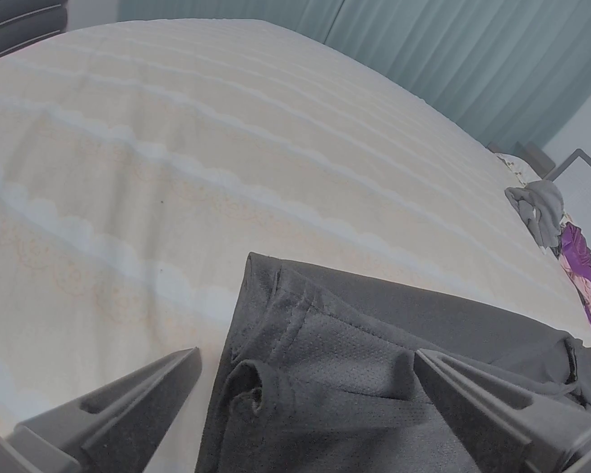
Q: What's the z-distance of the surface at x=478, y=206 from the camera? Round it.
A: Looks like 32cm.
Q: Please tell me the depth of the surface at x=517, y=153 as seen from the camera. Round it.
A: It's roughly 125cm from the lens.
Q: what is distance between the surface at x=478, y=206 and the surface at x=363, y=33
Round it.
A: It comes to 135cm.
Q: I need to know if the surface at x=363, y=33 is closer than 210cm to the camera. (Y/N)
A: Y
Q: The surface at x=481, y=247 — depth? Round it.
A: It's about 23cm away.
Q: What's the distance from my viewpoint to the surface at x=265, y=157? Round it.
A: The camera is 18cm from the surface at x=265, y=157.
